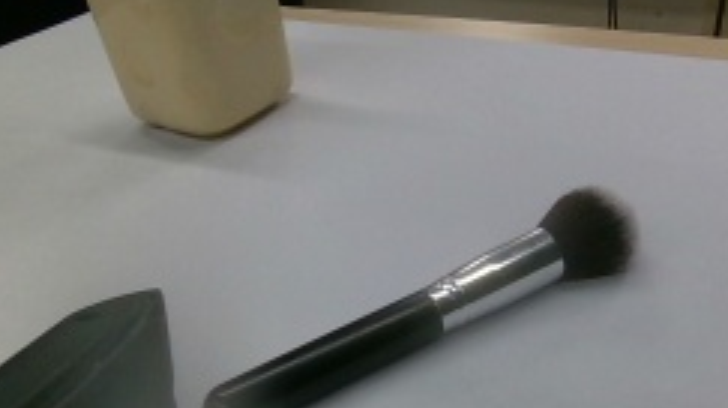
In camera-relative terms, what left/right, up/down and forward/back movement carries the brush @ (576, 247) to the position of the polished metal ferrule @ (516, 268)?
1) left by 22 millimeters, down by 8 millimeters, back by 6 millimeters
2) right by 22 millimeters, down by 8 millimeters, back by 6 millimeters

1

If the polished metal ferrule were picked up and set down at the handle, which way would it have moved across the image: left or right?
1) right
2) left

2

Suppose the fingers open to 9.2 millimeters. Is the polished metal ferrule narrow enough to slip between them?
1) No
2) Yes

1

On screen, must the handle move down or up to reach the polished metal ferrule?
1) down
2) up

2

